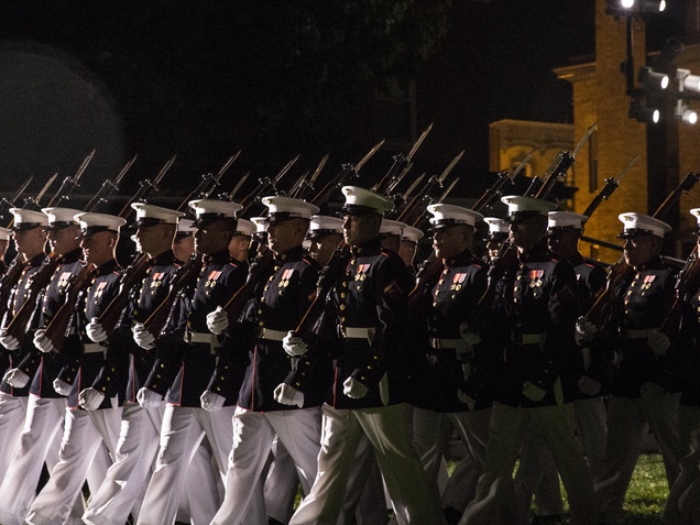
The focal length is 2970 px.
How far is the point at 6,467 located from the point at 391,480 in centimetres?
493

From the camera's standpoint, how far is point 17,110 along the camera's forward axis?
130ft

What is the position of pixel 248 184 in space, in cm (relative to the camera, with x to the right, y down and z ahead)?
(-139, -107, 4059)

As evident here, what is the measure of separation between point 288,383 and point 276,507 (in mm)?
2091

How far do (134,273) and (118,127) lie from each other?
1733 centimetres

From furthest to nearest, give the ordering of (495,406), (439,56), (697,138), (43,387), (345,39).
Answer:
(697,138) > (439,56) > (345,39) > (43,387) > (495,406)

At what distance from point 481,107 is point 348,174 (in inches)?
1414

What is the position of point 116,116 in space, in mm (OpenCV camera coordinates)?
(-3023, -1892, 38403)

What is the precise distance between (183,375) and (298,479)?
1.72 m

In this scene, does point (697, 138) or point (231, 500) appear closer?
point (231, 500)

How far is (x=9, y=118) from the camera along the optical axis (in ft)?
131

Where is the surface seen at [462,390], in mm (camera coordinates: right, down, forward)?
(756, 856, 19866)

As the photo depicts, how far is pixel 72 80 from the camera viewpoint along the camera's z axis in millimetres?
38319

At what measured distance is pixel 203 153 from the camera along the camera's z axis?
3885 cm

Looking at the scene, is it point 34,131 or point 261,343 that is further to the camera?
point 34,131

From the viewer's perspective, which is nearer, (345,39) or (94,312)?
(94,312)

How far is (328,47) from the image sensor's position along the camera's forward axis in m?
39.2

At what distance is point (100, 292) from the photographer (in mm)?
21538

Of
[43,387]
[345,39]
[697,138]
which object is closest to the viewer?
[43,387]

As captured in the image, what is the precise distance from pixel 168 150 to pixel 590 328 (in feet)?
60.8

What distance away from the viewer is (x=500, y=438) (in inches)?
733

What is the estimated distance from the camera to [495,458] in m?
18.6

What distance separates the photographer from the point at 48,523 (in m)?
20.7
